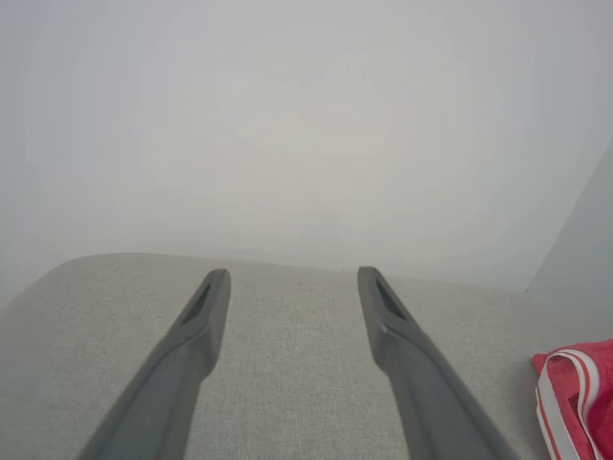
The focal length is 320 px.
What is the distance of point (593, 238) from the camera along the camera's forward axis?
0.80 m

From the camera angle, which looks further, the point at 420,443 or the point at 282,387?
the point at 282,387

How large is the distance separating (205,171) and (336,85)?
27.1 cm

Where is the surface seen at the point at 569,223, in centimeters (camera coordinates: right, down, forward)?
(62.5, -1.6, 76.2)

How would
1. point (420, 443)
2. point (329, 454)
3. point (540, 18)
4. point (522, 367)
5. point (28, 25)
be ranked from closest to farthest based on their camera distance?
point (420, 443)
point (329, 454)
point (522, 367)
point (28, 25)
point (540, 18)

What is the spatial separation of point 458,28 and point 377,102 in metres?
0.18

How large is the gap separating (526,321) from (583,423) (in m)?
0.17

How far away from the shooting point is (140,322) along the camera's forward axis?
0.33 m

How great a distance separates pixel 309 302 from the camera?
15.42 inches

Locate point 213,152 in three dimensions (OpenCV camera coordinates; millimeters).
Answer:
(-162, -135, 557)

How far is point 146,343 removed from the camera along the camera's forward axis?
1.007 ft

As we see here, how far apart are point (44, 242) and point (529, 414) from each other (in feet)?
2.57

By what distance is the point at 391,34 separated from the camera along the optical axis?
0.51 metres

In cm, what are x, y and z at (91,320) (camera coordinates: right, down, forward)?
(-22.6, 9.5, 33.0)

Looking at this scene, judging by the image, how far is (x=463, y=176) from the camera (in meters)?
0.66

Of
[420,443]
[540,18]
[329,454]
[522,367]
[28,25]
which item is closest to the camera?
[420,443]

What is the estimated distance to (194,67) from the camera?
0.49 meters

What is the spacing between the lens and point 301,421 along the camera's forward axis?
25.9 centimetres

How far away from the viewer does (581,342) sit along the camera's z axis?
0.39 meters

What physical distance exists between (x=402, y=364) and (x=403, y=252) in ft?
2.22

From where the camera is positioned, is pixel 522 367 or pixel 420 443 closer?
pixel 420 443

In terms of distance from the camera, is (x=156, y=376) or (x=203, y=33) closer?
(x=156, y=376)

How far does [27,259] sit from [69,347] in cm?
46.0
